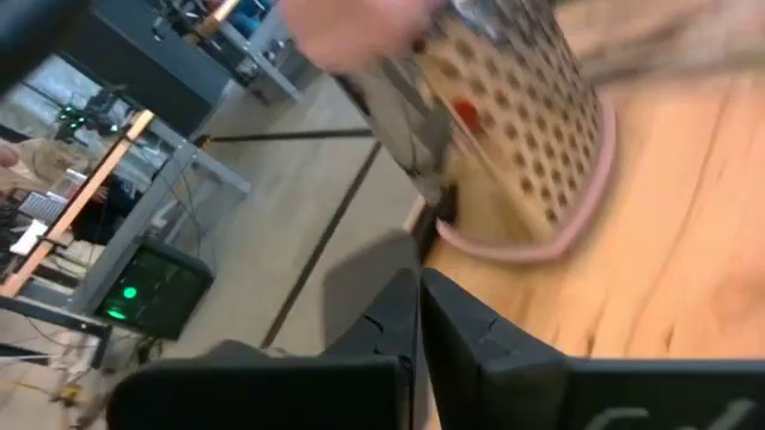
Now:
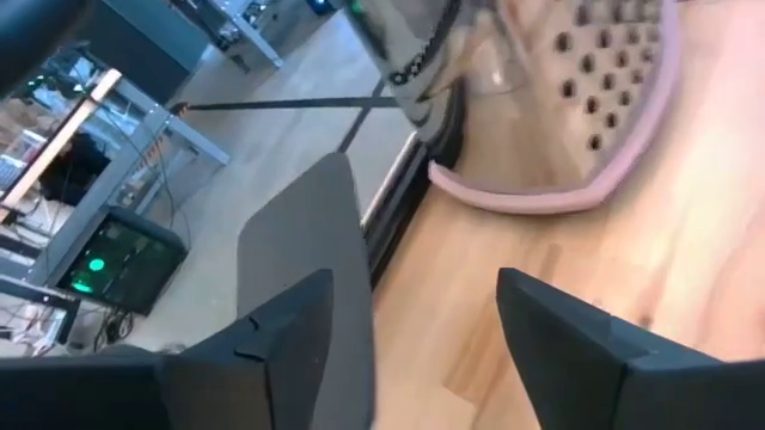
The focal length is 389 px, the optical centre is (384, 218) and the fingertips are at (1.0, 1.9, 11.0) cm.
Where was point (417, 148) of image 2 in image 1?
[427, 209]
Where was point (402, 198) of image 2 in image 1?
[421, 241]
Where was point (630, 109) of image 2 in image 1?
[576, 191]
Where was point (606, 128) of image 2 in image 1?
[558, 206]
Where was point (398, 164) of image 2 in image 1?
[414, 219]
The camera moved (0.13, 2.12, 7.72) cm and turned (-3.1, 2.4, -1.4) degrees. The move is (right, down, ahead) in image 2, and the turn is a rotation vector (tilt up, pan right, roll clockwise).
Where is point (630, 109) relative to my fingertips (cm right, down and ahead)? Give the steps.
In image 1: (576, 191)
Lens distortion: small
Corrected for the turn = (576, 191) rotated by (3.1, -2.4, 1.4) degrees = (558, 175)
Shift in x = 558 − 630 = -72 px
Pixels from centre = 558 − 384 = 174 px
Depth = (focal length × move right − pixels from centre × move ahead) ÷ shift = (389 × 0.13 − 174 × 7.72) ÷ (-72) = (50.57 − 1343.28) ÷ (-72) = -1292.71 ÷ (-72) = 18.0 cm
Right of the camera ≈ 11.6 cm
Down from the camera ≈ -5.1 cm
Offset = (right, down, depth) − fingertips = (11.6, -5.1, 18.0) − (1.0, 1.9, 11.0) = (10.6, -7.0, 7.0) cm
Is that point where the fingertips would close? no
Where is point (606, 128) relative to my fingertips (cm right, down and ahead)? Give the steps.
In image 1: (558, 206)
Lens distortion: small
Corrected for the turn = (558, 206) rotated by (3.1, -2.4, 1.4) degrees = (540, 189)
Shift in x = 540 − 606 = -66 px
Pixels from centre = 540 − 384 = 156 px
Depth = (focal length × move right − pixels from centre × move ahead) ÷ shift = (389 × 0.13 − 156 × 7.72) ÷ (-66) = (50.57 − 1204.32) ÷ (-66) = -1153.75 ÷ (-66) = 17.5 cm
Right of the camera = (x − centre x) × depth ÷ focal length = (606 − 384) × 17.5 ÷ 389 = 10.0 cm
Down from the camera = (y − centre y) × depth ÷ focal length = (128 − 218) × 17.5 ÷ 389 = -4.0 cm
Offset = (right, down, depth) − fingertips = (10.0, -4.0, 17.5) − (1.0, 1.9, 11.0) = (9.0, -5.9, 6.5) cm
Is that point where the fingertips would close? no
